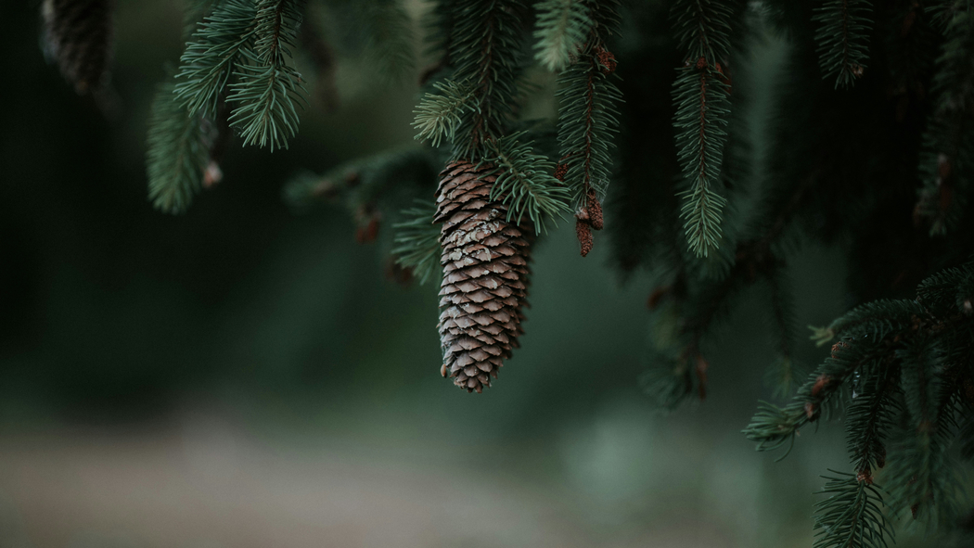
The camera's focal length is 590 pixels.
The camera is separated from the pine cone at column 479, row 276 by 30.0 cm.
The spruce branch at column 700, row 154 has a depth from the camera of 30.8 cm.
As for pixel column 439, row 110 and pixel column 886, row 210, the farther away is pixel column 886, row 210.
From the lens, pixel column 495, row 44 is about 31.8 cm away.
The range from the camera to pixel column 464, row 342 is 30.1 cm.
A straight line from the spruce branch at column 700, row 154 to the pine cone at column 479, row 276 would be 13.2 cm long.
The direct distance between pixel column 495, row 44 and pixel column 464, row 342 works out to 16.0 cm.
